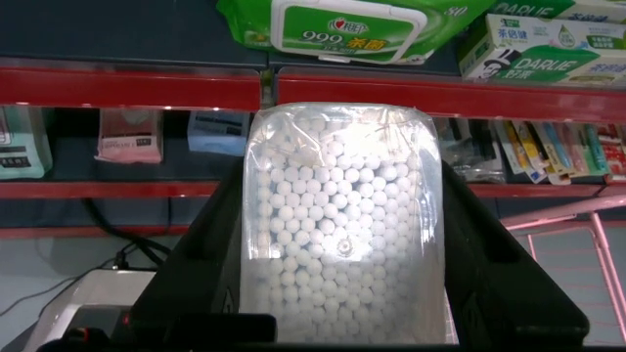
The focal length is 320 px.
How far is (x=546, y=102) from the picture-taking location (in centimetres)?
34.7

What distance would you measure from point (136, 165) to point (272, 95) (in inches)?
19.20

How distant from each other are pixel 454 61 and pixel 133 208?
3.363ft

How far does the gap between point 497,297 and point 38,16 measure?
0.396 metres

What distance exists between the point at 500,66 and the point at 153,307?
1.100 ft

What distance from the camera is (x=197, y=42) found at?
0.294 meters

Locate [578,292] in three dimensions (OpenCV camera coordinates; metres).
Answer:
(1.114, 0.469, 1.329)

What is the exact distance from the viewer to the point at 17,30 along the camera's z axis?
27.7cm

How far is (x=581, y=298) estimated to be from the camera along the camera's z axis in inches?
52.27

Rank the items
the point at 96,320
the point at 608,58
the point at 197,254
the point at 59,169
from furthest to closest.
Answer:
the point at 96,320 → the point at 59,169 → the point at 608,58 → the point at 197,254

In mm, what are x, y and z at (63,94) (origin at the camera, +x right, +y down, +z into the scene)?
(-227, -79, 290)

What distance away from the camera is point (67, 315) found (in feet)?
2.900

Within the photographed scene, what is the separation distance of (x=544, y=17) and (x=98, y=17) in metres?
0.428

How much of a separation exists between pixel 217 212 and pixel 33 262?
138.8 centimetres

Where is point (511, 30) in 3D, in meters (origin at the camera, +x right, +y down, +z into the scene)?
(0.176, -0.132, 0.279)

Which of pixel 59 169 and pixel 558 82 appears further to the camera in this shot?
pixel 59 169

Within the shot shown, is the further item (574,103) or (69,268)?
(69,268)

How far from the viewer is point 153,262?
43.09 inches

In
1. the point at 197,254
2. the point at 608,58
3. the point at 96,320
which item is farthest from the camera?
the point at 96,320

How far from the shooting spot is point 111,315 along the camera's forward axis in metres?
0.880

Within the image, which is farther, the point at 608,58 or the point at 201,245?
the point at 608,58

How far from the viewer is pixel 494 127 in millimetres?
753

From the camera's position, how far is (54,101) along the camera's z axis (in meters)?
0.293
